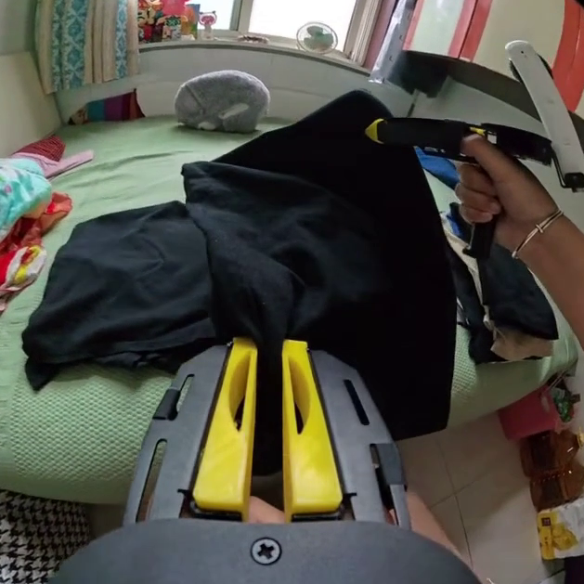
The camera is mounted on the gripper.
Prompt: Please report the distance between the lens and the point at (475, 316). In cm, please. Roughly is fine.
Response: It's about 44 cm away.

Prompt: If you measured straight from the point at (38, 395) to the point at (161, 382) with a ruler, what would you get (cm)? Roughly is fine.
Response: Approximately 19 cm.

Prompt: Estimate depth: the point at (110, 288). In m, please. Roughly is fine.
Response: Around 0.33 m.

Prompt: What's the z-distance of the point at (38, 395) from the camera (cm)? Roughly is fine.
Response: 22 cm, roughly.

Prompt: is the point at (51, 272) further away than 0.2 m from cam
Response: yes

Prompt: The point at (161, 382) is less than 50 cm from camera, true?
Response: yes

